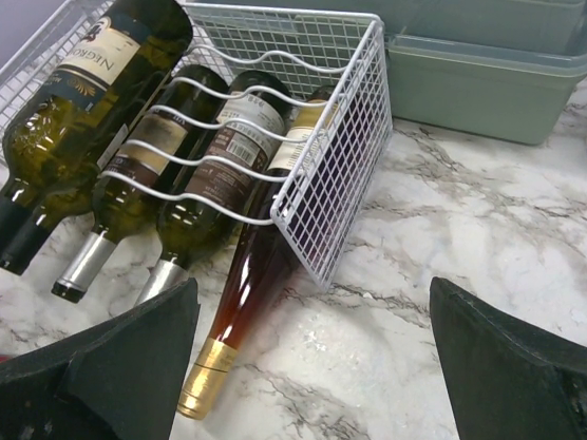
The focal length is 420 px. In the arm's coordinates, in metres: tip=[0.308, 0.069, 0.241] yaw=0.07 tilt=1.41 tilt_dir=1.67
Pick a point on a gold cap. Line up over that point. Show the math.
Gold cap: at (209, 371)
Spot straight below the gripper: (374, 396)
Gap right in the image ≈ -0.128 m
Gap up in the image ≈ 0.018 m
Image right, in the arm's axes = (cos(yaw), sin(yaw)) = (cos(0.07), sin(0.07)) = (0.998, 0.070)
Image up, in the arm's axes = (-sin(yaw), cos(yaw)) = (-0.070, 0.998)
Move = gap right · image right + gap up · image up = -0.128 · (0.998, 0.070) + 0.018 · (-0.070, 0.998) = (-0.129, 0.009) m
Goal = tip + move = (0.308, 0.069) + (-0.129, 0.009) = (0.179, 0.078) m
Length of the move = √((-0.129)² + 0.009²) = 0.129 m
Lined up before the move (within 0.02 m)? 0.129 ≥ 0.02, so no
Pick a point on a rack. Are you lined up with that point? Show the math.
Rack: at (311, 50)
Spot straight below the gripper: (374, 396)
Gap right in the image ≈ -0.026 m
Gap up in the image ≈ 0.296 m
Image right, in the arm's axes = (cos(yaw), sin(yaw)) = (cos(0.07), sin(0.07)) = (0.998, 0.070)
Image up, in the arm's axes = (-sin(yaw), cos(yaw)) = (-0.070, 0.998)
Move = gap right · image right + gap up · image up = -0.026 · (0.998, 0.070) + 0.296 · (-0.070, 0.998) = (-0.047, 0.294) m
Goal = tip + move = (0.308, 0.069) + (-0.047, 0.294) = (0.261, 0.363) m
Length of the move = √((-0.047)² + 0.294²) = 0.298 m
Lined up (within 0.02 m)? 0.298 ≥ 0.02, so no
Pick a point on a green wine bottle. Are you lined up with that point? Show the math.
Green wine bottle: at (87, 104)
Spot straight below the gripper: (374, 396)
Gap right in the image ≈ -0.207 m
Gap up in the image ≈ 0.210 m
Image right, in the arm's axes = (cos(yaw), sin(yaw)) = (cos(0.07), sin(0.07)) = (0.998, 0.070)
Image up, in the arm's axes = (-sin(yaw), cos(yaw)) = (-0.070, 0.998)
Move = gap right · image right + gap up · image up = -0.207 · (0.998, 0.070) + 0.210 · (-0.070, 0.998) = (-0.221, 0.195) m
Goal = tip + move = (0.308, 0.069) + (-0.221, 0.195) = (0.087, 0.264) m
Length of the move = √((-0.221)² + 0.195²) = 0.295 m
Lined up (within 0.02 m)? 0.295 ≥ 0.02, so no
